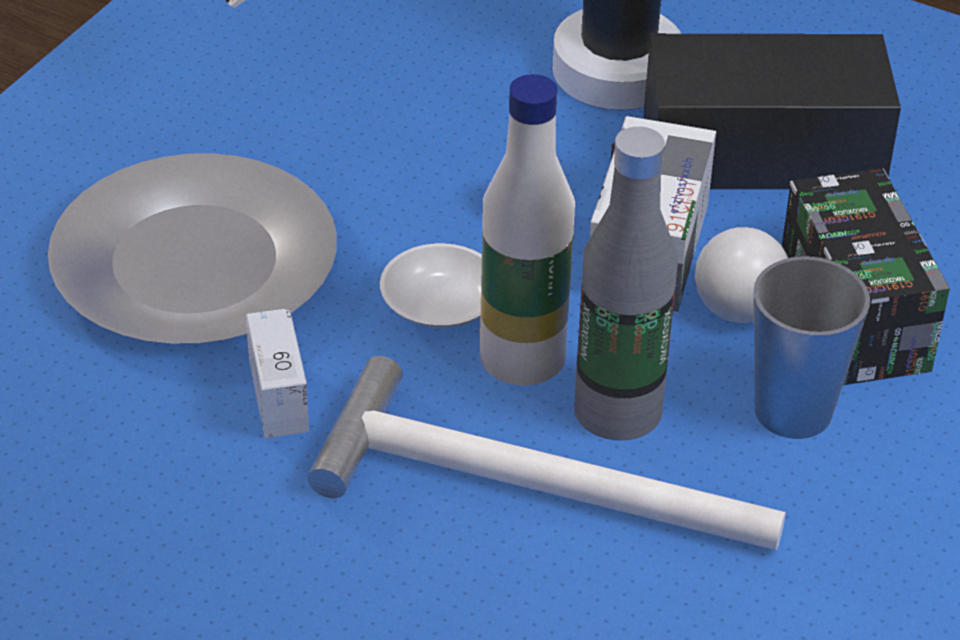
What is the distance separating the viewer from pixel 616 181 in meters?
1.384

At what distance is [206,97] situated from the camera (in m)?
1.771

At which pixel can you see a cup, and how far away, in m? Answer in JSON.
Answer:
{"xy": [801, 358], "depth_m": 1.448}

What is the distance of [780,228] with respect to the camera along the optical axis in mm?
1668

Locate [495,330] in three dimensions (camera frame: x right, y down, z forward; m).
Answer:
(0.010, 0.007, 1.519)

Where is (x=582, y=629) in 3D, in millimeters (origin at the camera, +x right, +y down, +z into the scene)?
(63, 190, 1390)

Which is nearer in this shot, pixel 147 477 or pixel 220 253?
pixel 147 477

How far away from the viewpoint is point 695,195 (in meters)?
1.583

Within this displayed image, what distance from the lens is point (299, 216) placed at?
5.413 feet

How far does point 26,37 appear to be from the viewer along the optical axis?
11.188ft

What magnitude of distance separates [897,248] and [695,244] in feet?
0.546

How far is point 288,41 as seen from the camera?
1.827 m

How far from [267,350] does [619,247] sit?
0.835 ft

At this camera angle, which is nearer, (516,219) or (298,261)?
(516,219)

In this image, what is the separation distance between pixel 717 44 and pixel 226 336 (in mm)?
441

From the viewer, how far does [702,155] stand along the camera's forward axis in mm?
1616

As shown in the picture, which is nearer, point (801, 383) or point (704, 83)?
point (801, 383)

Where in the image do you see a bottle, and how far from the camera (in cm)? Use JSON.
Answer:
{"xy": [627, 298], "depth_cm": 141.9}

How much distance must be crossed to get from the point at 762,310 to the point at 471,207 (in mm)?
309
